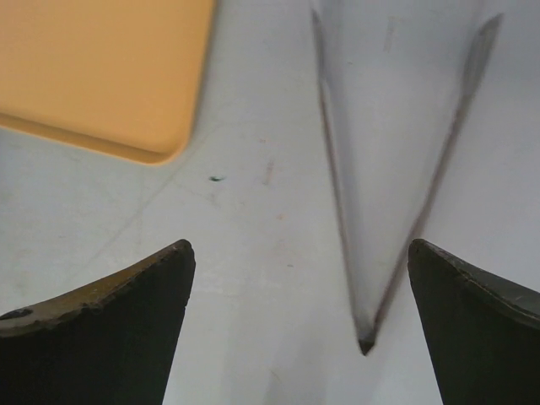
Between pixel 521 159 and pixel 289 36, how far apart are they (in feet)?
0.672

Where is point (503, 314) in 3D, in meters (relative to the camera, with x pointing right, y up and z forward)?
(0.050, -0.024, 0.074)

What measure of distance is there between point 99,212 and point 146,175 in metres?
0.059

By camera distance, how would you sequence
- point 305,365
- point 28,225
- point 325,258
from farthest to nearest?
point 28,225, point 305,365, point 325,258

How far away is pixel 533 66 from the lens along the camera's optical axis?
0.253m

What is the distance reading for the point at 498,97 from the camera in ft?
0.857

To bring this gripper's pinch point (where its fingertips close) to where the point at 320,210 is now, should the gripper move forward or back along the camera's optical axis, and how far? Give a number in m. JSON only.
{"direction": "forward", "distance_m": 0.155}

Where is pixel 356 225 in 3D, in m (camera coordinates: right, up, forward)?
(0.073, -0.019, 0.300)

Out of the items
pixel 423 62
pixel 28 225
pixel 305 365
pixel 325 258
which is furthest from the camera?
pixel 28 225

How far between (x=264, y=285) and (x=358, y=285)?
3.25 inches

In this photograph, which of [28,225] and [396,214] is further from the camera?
[28,225]

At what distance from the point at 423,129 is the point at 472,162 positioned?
47 millimetres

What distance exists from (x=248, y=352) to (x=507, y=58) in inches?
12.91

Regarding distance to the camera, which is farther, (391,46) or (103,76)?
(103,76)

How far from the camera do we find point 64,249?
0.357 m

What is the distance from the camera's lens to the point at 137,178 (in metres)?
0.330

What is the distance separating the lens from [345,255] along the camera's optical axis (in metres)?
0.306

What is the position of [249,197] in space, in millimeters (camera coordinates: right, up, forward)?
(-17, 4, 313)

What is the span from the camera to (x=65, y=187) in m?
0.345

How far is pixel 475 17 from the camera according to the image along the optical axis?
25.5 cm

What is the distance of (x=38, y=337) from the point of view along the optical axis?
0.221ft

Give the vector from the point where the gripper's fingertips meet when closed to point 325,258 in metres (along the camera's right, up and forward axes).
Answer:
(0.036, -0.030, 0.161)

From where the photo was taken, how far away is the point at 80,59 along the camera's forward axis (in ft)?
1.041

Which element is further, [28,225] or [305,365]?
[28,225]

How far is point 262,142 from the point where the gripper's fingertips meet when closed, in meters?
0.169

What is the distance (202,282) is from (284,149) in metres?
0.142

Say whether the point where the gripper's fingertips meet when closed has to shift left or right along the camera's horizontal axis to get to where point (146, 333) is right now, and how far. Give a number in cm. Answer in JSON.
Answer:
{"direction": "left", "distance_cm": 4.8}
